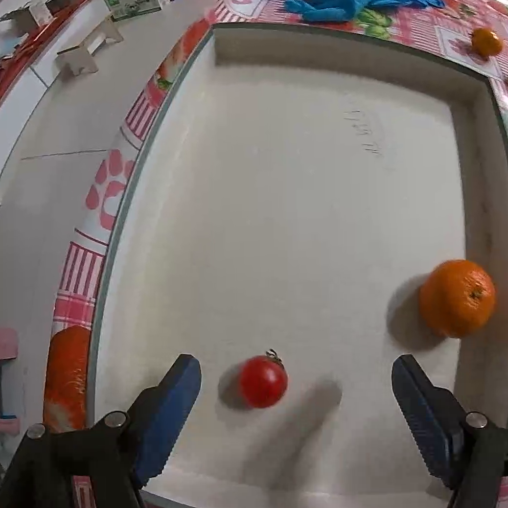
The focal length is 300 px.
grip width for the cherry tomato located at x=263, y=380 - 24 millimetres
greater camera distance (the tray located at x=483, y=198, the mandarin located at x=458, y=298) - the tray
